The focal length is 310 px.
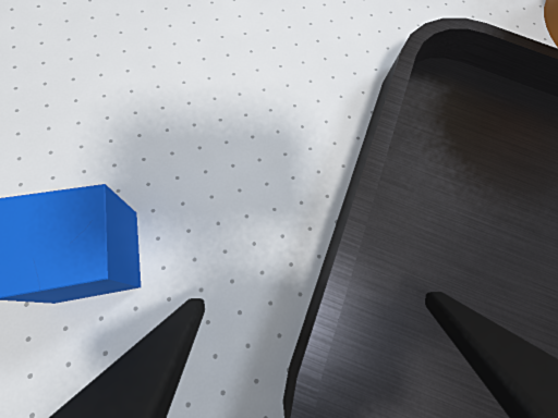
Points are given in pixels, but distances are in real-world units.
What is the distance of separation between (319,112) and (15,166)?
0.405 feet

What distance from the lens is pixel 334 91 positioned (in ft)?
0.473

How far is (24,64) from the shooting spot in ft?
0.440

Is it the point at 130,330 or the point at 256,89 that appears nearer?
the point at 130,330

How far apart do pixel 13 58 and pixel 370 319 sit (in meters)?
0.181

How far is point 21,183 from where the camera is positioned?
0.117 metres

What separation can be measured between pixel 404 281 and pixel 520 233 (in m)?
0.055

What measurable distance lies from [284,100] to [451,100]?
77 millimetres

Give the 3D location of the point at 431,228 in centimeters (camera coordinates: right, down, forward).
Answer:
(6.0, 0.8, 12.3)

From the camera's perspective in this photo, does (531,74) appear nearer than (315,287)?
No

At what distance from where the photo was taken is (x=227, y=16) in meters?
0.153

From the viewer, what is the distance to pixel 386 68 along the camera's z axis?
152 mm

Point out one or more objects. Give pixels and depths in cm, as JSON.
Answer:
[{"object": "cube", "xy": [68, 245], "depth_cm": 8.5}]

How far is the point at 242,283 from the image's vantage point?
113mm

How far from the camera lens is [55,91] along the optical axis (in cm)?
13.1

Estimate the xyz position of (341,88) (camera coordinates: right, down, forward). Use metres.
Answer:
(0.029, -0.056, 0.145)

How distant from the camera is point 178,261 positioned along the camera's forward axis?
0.371 feet

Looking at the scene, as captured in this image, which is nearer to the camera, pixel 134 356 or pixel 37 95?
pixel 134 356
